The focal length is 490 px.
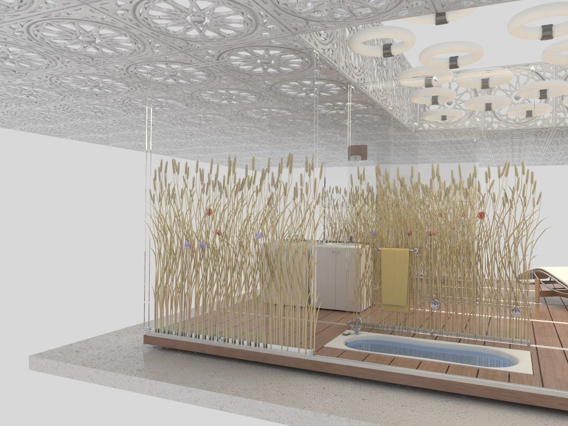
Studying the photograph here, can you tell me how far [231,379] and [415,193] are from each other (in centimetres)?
256

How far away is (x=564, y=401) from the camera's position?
3.38 meters

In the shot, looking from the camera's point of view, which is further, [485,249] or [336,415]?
[485,249]

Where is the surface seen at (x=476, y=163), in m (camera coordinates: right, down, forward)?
(1.87, -0.48, 4.77)

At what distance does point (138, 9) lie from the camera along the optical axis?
12.7ft

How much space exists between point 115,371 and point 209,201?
5.54 feet

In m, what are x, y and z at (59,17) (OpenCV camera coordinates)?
(-1.84, -1.60, 4.04)

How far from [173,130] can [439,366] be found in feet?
10.5

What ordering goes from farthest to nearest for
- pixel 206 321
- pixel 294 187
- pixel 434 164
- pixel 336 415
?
1. pixel 434 164
2. pixel 206 321
3. pixel 294 187
4. pixel 336 415

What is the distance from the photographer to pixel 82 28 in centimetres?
432

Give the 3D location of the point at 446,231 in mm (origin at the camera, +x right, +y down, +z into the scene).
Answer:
(1613, 185, 4890)

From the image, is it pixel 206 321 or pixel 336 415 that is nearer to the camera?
pixel 336 415

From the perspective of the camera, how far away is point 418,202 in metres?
5.00

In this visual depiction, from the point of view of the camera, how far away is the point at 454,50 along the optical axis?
5368 millimetres

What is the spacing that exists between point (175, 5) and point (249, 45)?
1018 mm

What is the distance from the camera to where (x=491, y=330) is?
471 cm

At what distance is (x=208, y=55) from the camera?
497 cm

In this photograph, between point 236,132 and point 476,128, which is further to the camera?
point 476,128

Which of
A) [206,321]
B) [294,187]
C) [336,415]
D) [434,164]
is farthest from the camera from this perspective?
[434,164]

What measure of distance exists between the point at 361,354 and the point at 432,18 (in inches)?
123

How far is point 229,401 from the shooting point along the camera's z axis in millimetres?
3701

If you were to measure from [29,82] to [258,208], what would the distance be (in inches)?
149

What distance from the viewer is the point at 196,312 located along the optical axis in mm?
4647
